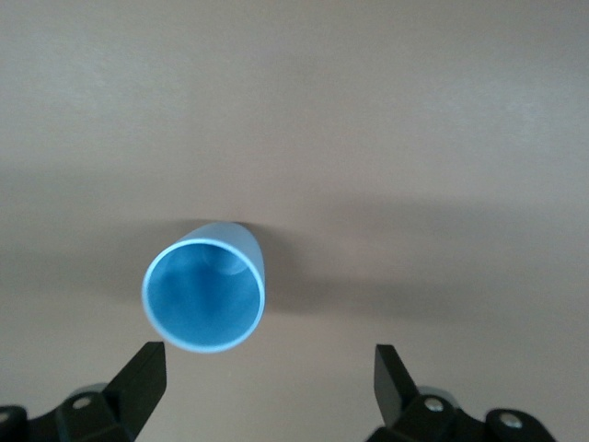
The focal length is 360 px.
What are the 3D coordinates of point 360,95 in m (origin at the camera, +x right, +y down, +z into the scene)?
(0.053, -0.107, 0.299)

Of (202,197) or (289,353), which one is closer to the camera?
(202,197)

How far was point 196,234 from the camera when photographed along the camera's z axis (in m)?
0.246

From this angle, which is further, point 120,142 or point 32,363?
point 32,363

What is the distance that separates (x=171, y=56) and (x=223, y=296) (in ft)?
0.663

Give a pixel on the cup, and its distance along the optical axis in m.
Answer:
(204, 295), 0.294 m

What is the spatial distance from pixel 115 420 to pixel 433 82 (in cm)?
31.2

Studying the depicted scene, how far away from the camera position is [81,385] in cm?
35.3

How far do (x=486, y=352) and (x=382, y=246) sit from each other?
15.8 cm

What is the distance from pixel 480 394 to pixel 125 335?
0.364m

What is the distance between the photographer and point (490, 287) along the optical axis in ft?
1.120

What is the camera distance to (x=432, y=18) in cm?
28.6

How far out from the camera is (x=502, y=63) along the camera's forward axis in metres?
0.296

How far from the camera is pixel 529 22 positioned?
11.37 inches

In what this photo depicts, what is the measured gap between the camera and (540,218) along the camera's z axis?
1.072 ft

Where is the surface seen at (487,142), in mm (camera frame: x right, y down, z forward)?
(167, -70, 311)

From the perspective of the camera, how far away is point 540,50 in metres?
0.294

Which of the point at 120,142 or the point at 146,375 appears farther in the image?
the point at 120,142
